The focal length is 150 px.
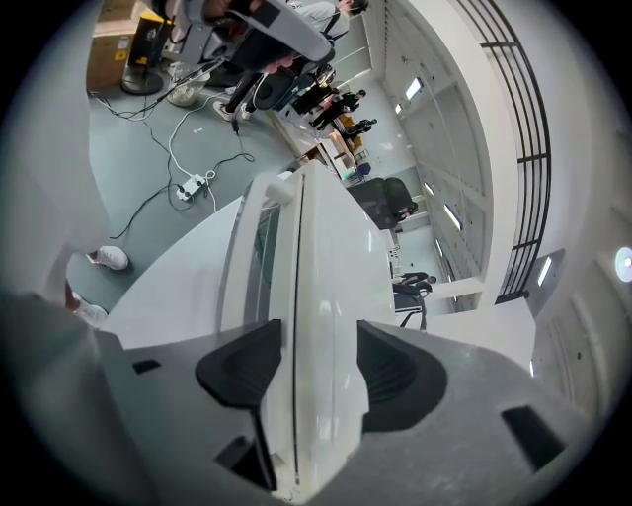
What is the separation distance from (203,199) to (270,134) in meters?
1.450

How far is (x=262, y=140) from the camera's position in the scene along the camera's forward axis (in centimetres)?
153.2

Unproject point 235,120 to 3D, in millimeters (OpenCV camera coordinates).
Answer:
(-904, -1417, 1232)

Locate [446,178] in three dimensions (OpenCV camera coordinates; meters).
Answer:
(3.268, -1.731, 2.832)

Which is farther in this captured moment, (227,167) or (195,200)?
(227,167)

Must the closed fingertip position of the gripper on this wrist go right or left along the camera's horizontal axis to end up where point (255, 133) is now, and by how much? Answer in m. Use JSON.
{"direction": "left", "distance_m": 0.734}

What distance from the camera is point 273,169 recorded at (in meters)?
1.561

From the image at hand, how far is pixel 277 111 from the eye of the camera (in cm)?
222.5

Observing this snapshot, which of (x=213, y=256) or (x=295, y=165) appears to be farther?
(x=295, y=165)

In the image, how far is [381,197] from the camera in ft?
3.534

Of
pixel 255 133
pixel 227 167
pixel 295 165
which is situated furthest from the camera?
pixel 295 165

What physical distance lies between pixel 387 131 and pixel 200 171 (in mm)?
6743

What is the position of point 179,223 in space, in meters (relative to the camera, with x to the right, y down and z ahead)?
(-0.867, -0.148, 0.736)

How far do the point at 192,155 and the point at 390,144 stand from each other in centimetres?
678.2

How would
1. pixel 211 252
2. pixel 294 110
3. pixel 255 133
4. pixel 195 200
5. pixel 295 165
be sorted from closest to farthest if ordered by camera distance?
1. pixel 211 252
2. pixel 195 200
3. pixel 255 133
4. pixel 295 165
5. pixel 294 110

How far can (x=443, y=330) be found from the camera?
2390 mm

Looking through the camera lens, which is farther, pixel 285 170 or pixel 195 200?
pixel 285 170

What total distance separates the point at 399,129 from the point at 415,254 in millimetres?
5477

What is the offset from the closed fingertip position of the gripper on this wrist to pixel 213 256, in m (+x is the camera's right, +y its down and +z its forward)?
(-0.209, -0.034, 0.169)

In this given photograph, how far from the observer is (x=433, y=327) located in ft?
8.500

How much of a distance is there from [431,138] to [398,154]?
2.637 meters

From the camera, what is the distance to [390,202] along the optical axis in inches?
40.39

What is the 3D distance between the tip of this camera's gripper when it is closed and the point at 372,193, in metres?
1.227

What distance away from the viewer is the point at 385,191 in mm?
1077

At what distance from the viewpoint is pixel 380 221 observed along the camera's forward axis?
1043 millimetres

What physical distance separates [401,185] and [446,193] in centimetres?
404.8
